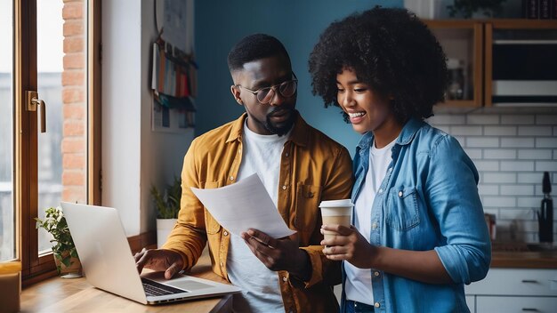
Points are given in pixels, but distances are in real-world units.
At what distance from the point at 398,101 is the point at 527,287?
1970 mm

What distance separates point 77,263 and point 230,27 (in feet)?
6.69

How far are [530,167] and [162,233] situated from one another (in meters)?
2.26

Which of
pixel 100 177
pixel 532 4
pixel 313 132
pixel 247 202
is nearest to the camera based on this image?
pixel 247 202

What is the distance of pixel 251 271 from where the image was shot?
6.70ft

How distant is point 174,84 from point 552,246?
231 cm

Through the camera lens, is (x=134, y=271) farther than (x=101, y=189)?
No

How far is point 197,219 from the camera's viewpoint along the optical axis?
2.18 metres

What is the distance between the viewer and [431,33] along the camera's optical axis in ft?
6.13

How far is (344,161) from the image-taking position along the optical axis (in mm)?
2076

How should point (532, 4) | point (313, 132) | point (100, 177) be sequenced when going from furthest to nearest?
point (532, 4), point (100, 177), point (313, 132)

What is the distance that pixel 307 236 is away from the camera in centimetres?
205

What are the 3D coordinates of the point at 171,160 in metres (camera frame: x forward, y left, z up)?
(3.46, 0.56, -0.02)

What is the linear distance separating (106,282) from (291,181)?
2.06 feet

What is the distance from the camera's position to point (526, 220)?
3920 millimetres

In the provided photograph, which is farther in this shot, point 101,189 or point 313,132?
point 101,189

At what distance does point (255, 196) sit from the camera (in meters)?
1.70

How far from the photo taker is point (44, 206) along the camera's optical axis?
2455 millimetres

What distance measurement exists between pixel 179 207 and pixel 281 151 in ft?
3.83

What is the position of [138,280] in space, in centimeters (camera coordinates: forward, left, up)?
(173, 37, -33)

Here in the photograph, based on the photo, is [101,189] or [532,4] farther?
[532,4]

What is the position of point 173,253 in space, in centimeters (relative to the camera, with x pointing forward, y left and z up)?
(207, 33, -31)

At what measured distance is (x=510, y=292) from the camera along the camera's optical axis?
132 inches
